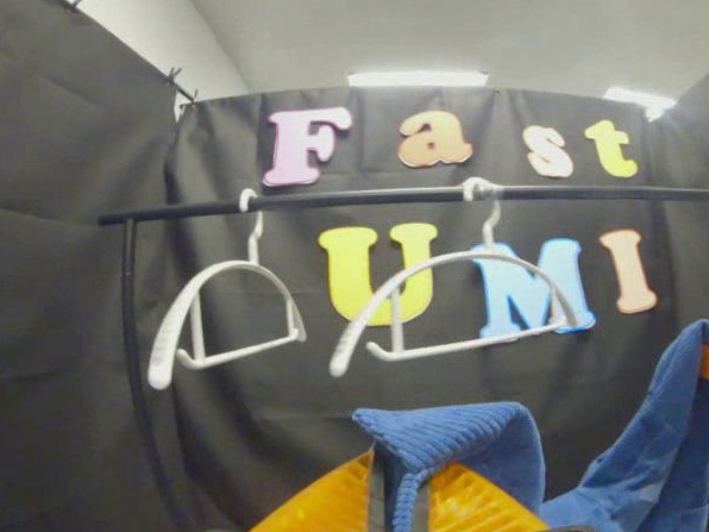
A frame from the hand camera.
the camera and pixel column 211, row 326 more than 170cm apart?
No.
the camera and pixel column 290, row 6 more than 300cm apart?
No.
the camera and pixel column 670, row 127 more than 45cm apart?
Yes.
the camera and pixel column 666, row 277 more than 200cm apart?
No.
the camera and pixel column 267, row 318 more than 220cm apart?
No.
